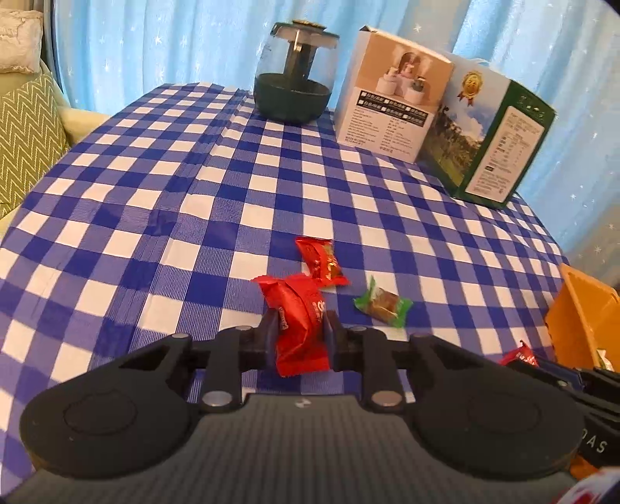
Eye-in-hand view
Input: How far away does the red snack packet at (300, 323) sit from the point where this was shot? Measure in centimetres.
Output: 14.2 cm
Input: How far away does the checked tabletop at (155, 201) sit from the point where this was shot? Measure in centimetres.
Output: 24.3 cm
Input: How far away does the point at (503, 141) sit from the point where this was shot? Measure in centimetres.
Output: 31.5 cm
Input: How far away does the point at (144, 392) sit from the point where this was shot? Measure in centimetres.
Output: 5.6 cm
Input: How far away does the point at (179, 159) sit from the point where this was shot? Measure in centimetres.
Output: 29.7 cm
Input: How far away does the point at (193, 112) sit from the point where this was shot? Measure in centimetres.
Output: 39.9 cm
